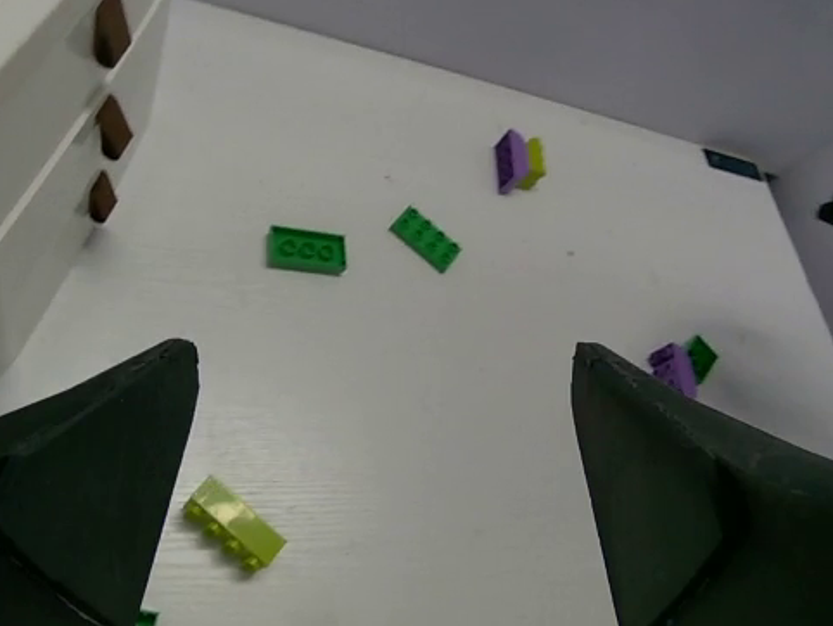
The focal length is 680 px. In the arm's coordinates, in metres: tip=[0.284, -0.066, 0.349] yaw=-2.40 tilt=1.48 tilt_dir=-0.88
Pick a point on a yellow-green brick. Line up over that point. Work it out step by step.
Yellow-green brick: pixel (228, 519)
Where the gripper would land: (152, 585)
Gap right in the picture ≈ 0.034 m
Gap up in the picture ≈ 0.035 m
Picture right, in the arm's axes = (cos(yaw), sin(yaw)) = (cos(-2.40), sin(-2.40)) = (-0.737, -0.675)
Picture up, in the arm's axes = (-sin(yaw), cos(yaw)) = (0.675, -0.737)
Move = gap right · picture right + gap up · picture up = 0.034 · (-0.737, -0.675) + 0.035 · (0.675, -0.737) = (-0.001, -0.049) m
Goal = tip + move = (0.284, -0.066) + (-0.001, -0.049) = (0.283, -0.115) m
Length of the move = √((-0.001)² + (-0.049)²) = 0.049 m
Already lined up (within 0.02 m)? 0.049 ≥ 0.02, so no
